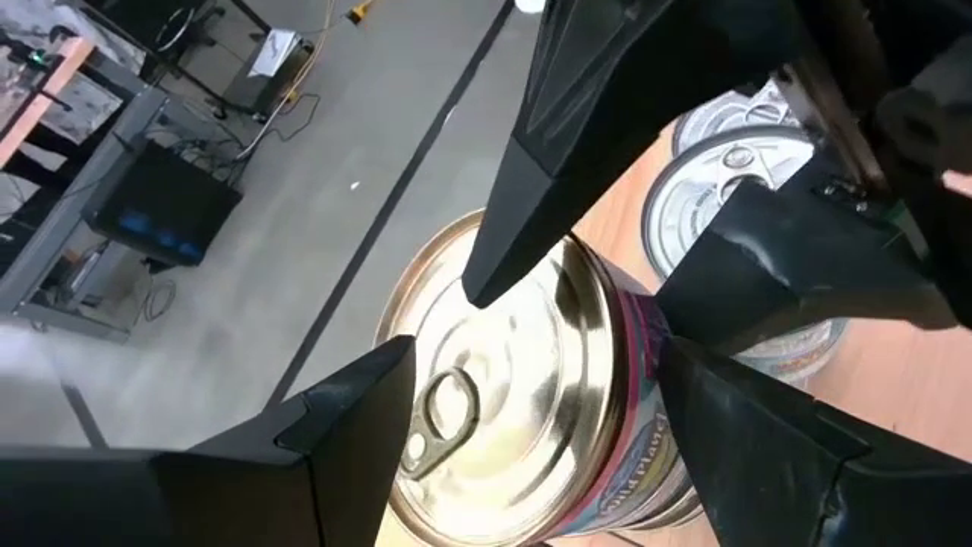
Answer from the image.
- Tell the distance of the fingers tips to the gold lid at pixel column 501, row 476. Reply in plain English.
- The separation between the fingertips and the gold lid at pixel column 501, row 476 measures 2.9 cm.
